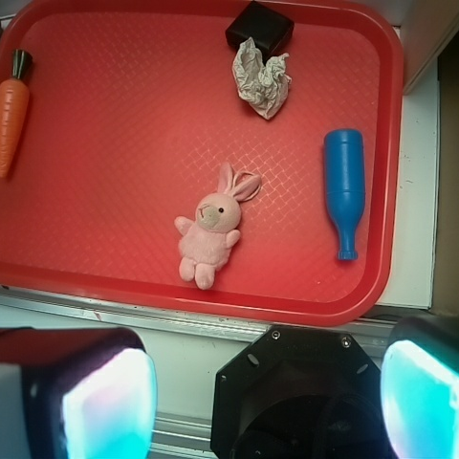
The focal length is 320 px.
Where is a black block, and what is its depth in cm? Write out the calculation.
Pixel: (259, 27)
Edges: (235, 19), (283, 46)
Size in the image = sqrt((283 - 235)**2 + (46 - 19)**2) = 55 px
True size ~ 5.0 cm
Distance from the camera = focal length * true size / size in the image = 320 * 5.0 / 55 = 29.1 cm
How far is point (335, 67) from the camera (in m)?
0.294
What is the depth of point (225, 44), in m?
0.299
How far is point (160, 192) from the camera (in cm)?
28.7
